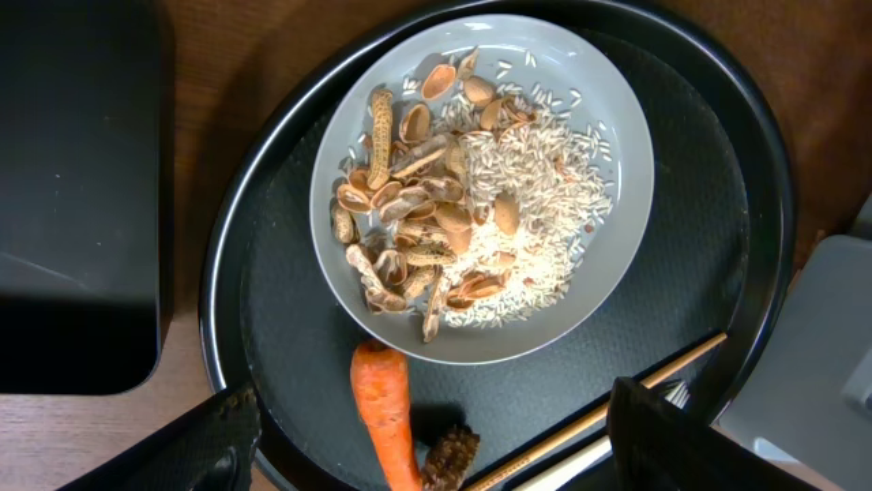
Measured only along the gripper's pointing direction, how far away from the fingertips is the plate at (574,70) in meters? Digits only. 0.17
Measured only along the gripper's pointing direction, how far away from the fingertips is the large round black tray at (703,284) in meters? Digits only. 0.19
Determine the vertical component, in the gripper camera image, of the plate at (574,70)'s offset from the gripper's pointing line. Give it in meters. Digits only. Positive means down. -0.05
